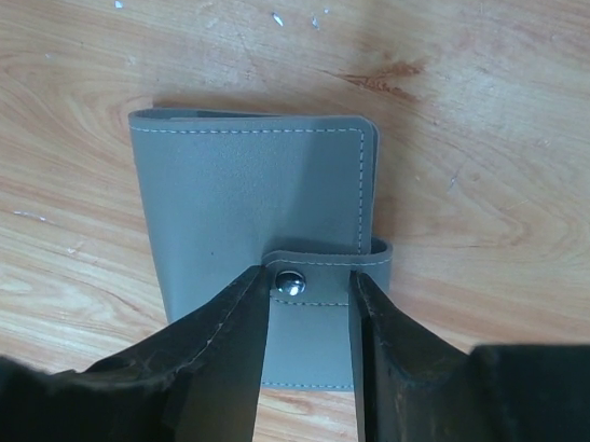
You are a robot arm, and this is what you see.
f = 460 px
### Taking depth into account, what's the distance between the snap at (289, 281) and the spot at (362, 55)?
7.3 centimeters

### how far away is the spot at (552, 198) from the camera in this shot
14.3 centimeters

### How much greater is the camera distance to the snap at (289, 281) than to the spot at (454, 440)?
10.9 centimeters

